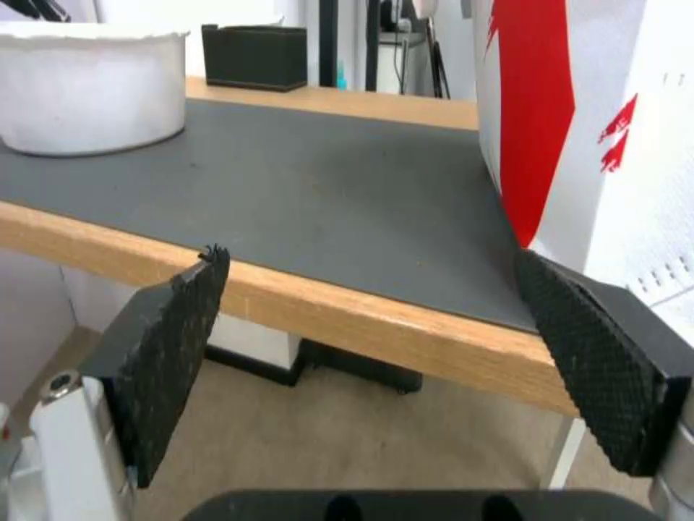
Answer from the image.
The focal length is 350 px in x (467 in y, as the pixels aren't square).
1. In this picture, how far from the camera is the spot at <580, 375>, in cm? Round it.
I'd estimate 10 cm.
2. In this picture, how far from the camera is the spot at <193, 330>, in cm? Round it.
I'd estimate 10 cm.
3. In this picture, how far from the camera is the spot at <435, 464>, in cm? Round it.
I'd estimate 102 cm.
